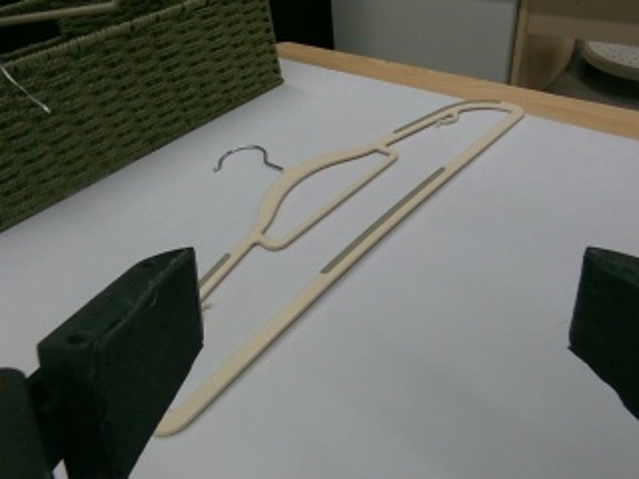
From the look of it, the spot at (116, 180) is 435 millimetres from the camera.
Given the spot at (544, 234) and the spot at (160, 460), the farther one from the lens is the spot at (544, 234).
Out of the spot at (244, 398) and the spot at (96, 426), the one further from the camera is the spot at (244, 398).
A string stretched from the spot at (244, 398) to the spot at (116, 180) would measure 289 millimetres.
Measured in 3D, the distance from the spot at (544, 234) to the spot at (160, 460) is 271 millimetres.
The depth of the spot at (484, 132) is 400 millimetres.
The range from the camera to the spot at (174, 176) is 426 millimetres.
